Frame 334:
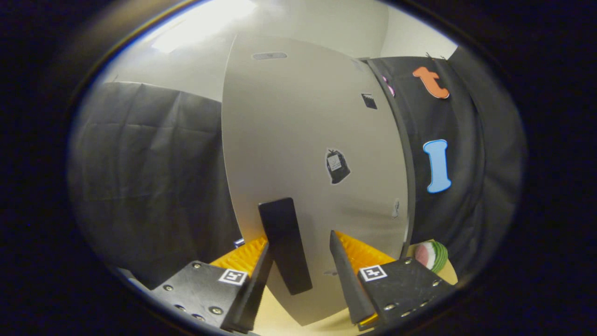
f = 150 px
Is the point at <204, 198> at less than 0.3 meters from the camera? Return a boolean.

False

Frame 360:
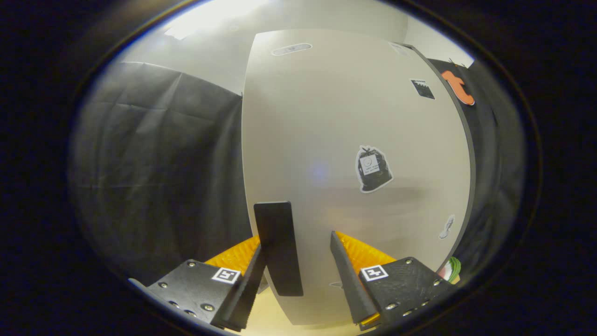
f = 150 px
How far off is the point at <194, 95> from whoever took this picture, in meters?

0.568

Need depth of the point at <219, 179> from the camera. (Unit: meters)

0.717

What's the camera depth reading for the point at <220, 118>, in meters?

0.734

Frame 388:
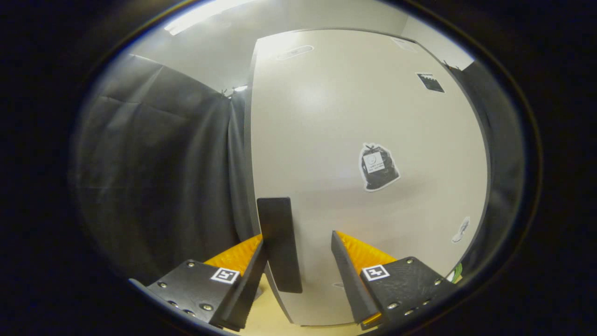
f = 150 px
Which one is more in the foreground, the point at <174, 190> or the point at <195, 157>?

point at <174, 190>

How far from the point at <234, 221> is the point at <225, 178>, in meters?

0.254

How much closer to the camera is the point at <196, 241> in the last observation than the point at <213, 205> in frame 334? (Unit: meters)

0.232

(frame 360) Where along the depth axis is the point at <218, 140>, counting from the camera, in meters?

0.725

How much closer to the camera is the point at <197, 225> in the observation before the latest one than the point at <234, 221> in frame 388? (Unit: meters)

0.140

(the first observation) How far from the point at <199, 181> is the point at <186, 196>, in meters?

0.129

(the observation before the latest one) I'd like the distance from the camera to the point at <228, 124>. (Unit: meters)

0.790

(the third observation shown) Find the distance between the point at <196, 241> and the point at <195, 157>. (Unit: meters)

0.459

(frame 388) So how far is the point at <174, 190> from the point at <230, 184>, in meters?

0.302

